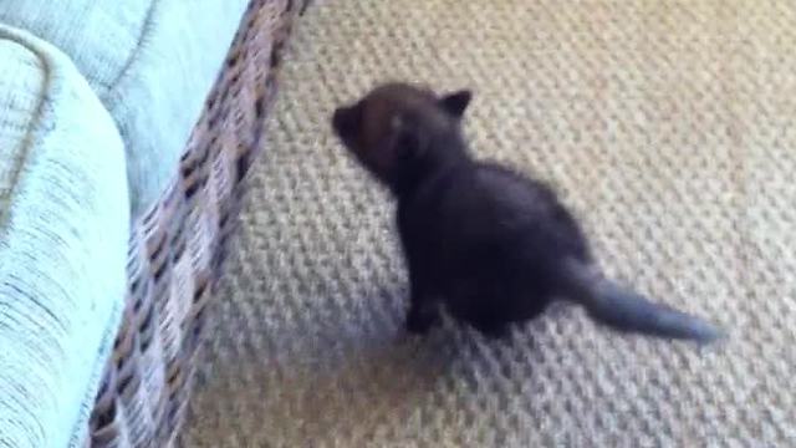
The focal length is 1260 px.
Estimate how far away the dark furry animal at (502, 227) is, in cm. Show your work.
Opposite edges: (335, 110), (718, 336)
Physical size ≈ 40.0 cm
Size in pixels = √((718 − 335)² + (336 − 110)²) = 445 px
Depth = focal length × physical size ÷ size in pixels = 1260 × 40.0 ÷ 445 = 113.3 cm
